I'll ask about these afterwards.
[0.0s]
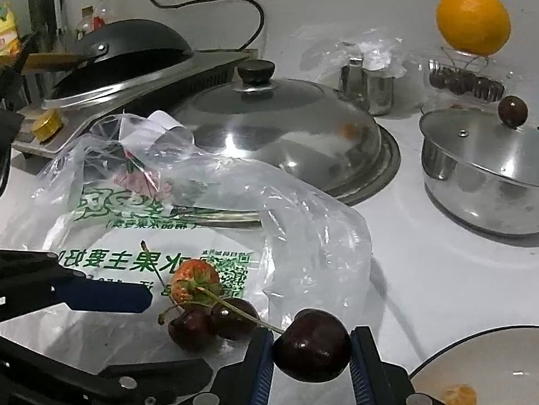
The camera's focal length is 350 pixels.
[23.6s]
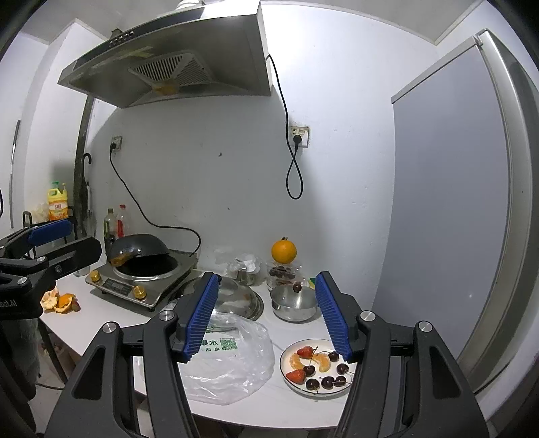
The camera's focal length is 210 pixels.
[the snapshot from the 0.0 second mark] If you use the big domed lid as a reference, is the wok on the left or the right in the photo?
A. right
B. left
B.
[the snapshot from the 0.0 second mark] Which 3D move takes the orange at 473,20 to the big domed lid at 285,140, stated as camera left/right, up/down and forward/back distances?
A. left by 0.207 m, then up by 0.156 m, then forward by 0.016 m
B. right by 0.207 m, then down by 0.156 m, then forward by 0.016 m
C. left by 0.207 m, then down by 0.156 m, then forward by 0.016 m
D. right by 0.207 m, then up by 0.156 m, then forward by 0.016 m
C.
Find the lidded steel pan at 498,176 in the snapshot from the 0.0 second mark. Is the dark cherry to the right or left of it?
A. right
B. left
B.
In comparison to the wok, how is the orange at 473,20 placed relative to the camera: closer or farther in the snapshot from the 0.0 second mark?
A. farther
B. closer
B.
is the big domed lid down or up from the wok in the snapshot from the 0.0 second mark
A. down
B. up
A.
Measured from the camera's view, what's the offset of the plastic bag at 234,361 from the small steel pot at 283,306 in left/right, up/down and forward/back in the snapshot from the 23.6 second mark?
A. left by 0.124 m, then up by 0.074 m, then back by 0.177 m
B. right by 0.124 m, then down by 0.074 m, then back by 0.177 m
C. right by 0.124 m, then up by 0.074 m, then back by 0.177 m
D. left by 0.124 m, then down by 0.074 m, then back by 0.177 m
D.
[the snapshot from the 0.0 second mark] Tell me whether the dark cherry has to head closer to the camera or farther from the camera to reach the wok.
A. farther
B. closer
A.
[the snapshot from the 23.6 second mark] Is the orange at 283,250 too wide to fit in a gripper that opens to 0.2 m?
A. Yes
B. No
B.
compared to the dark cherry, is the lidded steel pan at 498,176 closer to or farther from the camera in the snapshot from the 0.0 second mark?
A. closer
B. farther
B.
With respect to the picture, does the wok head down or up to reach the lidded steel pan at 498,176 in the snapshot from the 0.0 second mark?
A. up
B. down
B.
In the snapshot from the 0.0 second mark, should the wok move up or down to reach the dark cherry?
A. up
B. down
B.
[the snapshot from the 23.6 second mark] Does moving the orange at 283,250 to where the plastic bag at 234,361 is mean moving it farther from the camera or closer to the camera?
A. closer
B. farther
A.
